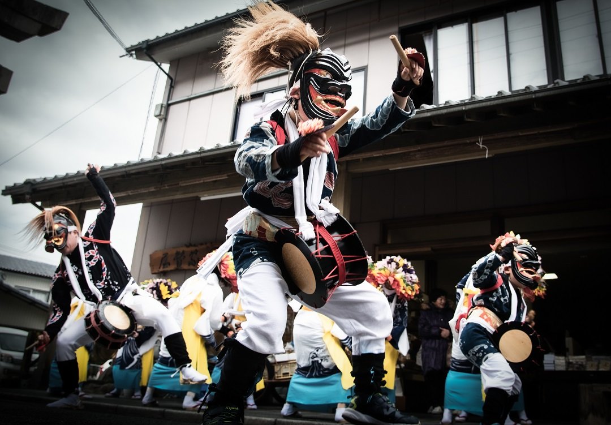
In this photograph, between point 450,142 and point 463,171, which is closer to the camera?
point 450,142

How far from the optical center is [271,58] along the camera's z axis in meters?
3.01

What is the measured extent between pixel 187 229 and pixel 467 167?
6.10 metres

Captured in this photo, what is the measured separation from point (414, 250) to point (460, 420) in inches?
126

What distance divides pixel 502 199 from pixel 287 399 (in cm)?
466

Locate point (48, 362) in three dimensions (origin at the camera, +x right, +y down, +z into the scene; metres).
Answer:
(-5.02, 2.93, 9.60)

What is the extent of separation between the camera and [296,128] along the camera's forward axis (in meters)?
2.82

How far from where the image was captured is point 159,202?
1174cm

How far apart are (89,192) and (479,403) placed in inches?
331

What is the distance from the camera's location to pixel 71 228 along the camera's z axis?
17.4 ft

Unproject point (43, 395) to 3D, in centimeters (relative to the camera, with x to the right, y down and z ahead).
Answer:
(-372, 260, 696)

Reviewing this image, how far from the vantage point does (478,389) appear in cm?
514

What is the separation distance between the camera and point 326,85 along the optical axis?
9.07ft

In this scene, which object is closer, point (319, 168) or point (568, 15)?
point (319, 168)

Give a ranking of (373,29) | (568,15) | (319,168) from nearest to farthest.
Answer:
(319,168), (568,15), (373,29)

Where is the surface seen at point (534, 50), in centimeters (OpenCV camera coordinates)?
(374, -265, 801)

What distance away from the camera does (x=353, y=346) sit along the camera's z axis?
2773 millimetres

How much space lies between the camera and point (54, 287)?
523 centimetres

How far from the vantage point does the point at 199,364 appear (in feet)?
20.4

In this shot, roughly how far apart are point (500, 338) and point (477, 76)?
5.47 meters

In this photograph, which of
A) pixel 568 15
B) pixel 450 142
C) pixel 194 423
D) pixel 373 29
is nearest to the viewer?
pixel 194 423

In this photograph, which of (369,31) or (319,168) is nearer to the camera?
(319,168)

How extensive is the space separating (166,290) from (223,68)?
528 cm
